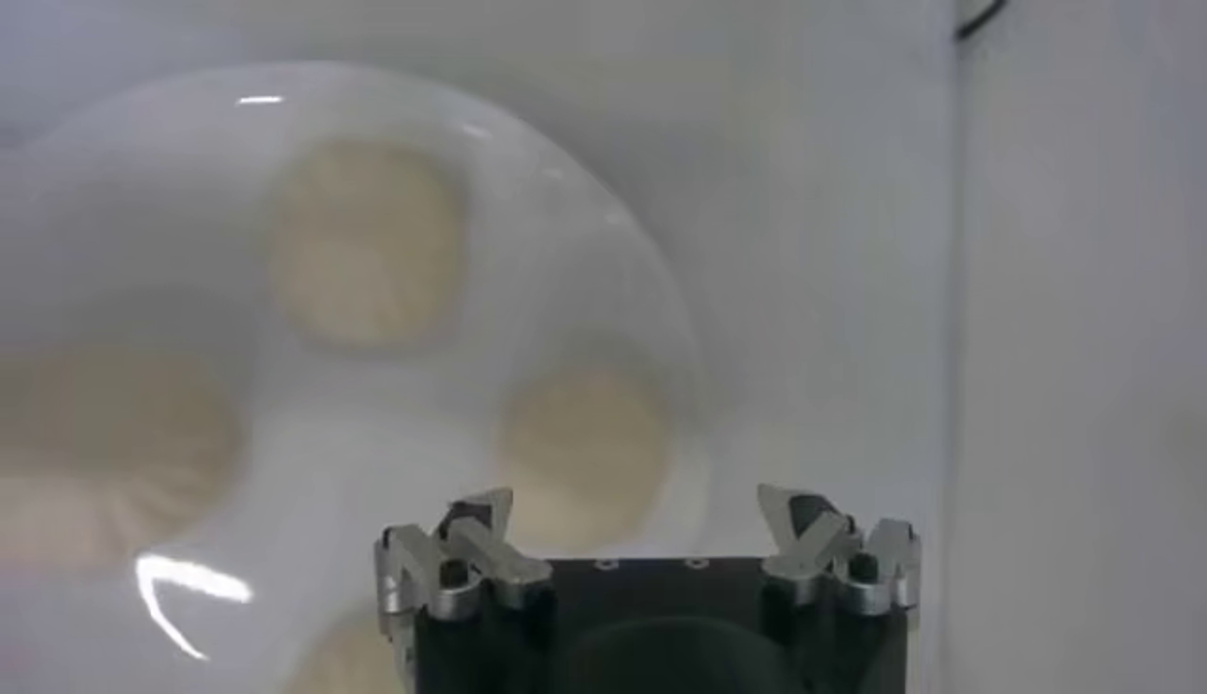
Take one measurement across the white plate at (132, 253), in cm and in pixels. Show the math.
Real size ≈ 23.1 cm
Edge pixels: (355, 68), (355, 602)
Size in the image = 602 - 68 = 534 px
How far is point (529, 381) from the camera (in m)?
0.300
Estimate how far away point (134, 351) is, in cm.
24.1
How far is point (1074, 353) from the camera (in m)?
0.329
